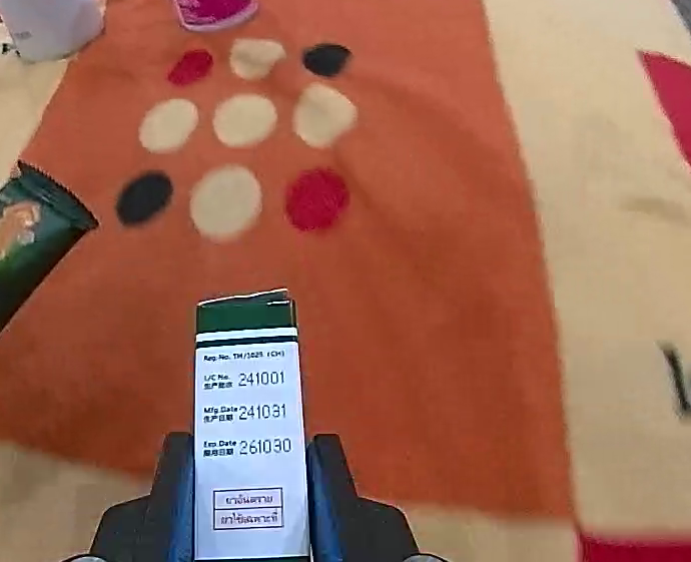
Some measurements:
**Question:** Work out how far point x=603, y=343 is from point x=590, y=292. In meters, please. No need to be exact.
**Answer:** approximately 0.02 meters

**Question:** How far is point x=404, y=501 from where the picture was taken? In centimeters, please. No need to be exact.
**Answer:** approximately 17 centimeters

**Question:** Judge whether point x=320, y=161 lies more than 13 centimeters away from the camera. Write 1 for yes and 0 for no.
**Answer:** 1

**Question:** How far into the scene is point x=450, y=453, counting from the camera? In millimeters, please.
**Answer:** approximately 173 millimeters

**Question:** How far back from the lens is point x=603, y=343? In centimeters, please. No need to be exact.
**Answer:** approximately 19 centimeters

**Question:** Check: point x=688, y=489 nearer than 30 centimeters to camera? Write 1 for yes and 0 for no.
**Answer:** 1

